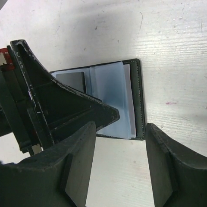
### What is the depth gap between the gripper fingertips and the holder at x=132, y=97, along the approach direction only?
I'd say 77 millimeters.

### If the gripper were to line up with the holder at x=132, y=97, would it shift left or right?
From what I can see, right.

